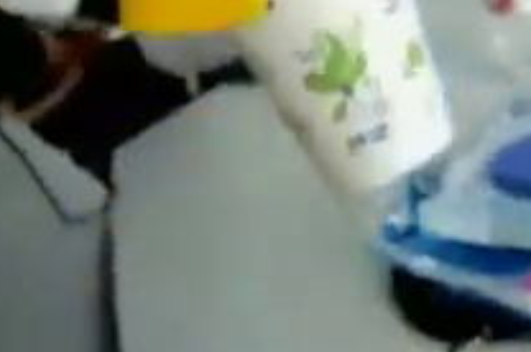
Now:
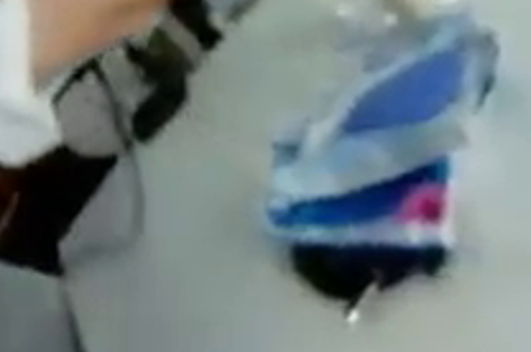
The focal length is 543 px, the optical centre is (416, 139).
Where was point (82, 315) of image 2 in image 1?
[122, 250]
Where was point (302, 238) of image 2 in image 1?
[411, 265]
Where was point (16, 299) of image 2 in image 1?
[62, 198]
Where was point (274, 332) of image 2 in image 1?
[349, 350]
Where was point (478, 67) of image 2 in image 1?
out of view
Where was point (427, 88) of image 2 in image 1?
out of view
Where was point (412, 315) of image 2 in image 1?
out of view
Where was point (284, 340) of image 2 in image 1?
out of view
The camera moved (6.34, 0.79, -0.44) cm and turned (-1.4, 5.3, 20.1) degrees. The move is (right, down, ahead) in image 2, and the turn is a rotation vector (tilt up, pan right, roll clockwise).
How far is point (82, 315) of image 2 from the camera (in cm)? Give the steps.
In image 1: (122, 250)
Lens distortion: too large to triangulate
Estimated depth ≈ 45.3 cm
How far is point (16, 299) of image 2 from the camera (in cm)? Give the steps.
In image 1: (62, 198)
Lens distortion: too large to triangulate
Estimated depth ≈ 45.2 cm
